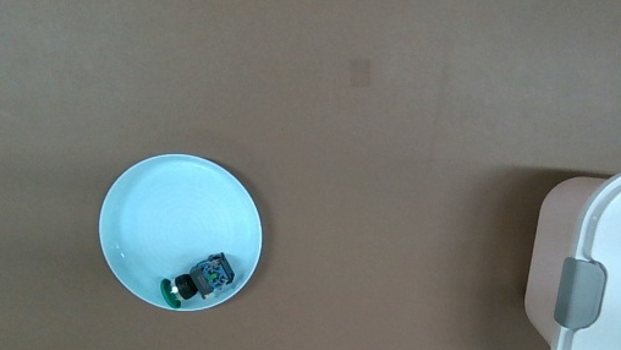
- Edge to edge, how wide is the light blue plate?
- The physical width of the light blue plate comes out to 7.3 inches.
